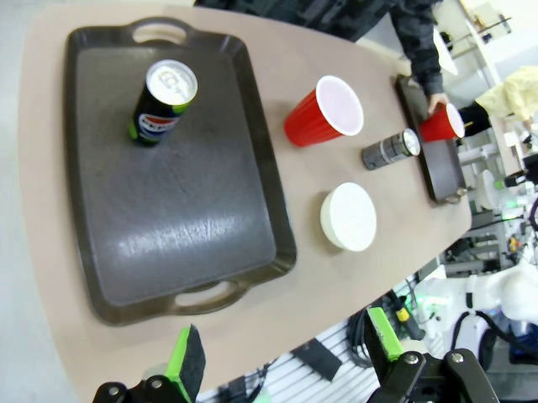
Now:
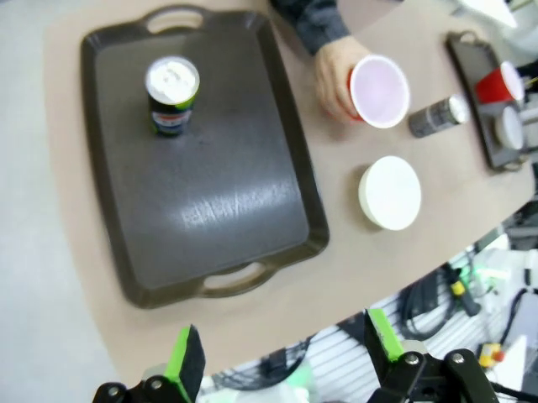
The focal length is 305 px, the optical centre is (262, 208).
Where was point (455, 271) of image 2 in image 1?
[399, 299]
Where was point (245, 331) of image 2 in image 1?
[216, 353]
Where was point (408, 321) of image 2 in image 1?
[359, 348]
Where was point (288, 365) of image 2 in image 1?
[248, 394]
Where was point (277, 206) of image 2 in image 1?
[247, 225]
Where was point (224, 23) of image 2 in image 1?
[205, 44]
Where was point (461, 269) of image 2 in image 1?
[405, 297]
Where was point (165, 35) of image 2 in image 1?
[148, 46]
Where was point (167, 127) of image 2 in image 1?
[152, 132]
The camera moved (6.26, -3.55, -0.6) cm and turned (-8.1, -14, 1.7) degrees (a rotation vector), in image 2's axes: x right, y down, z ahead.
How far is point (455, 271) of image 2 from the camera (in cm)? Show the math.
Same point in image 1: (399, 299)
Lens distortion: too large to triangulate
Estimated depth ≈ 68.0 cm
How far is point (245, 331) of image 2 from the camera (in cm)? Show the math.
Same point in image 1: (216, 353)
Lens distortion: too large to triangulate
Estimated depth ≈ 41.4 cm
